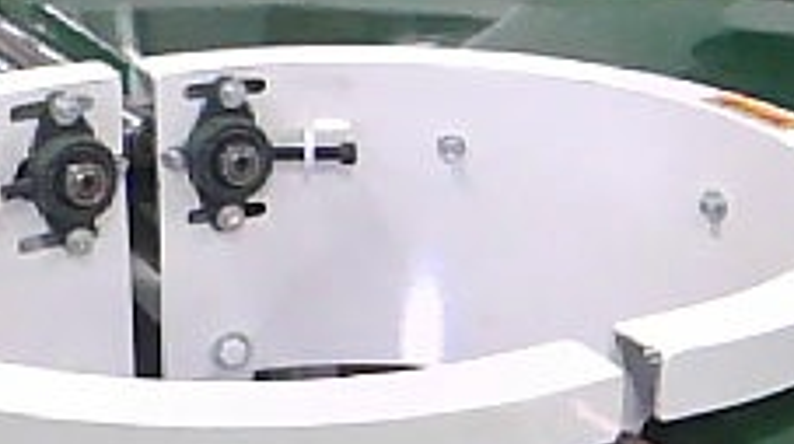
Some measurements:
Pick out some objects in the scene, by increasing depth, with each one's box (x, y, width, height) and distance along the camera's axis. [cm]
1. black round knob: [49, 136, 70, 81]; 109.0 cm
2. black round knob: [210, 126, 63, 73]; 115.2 cm

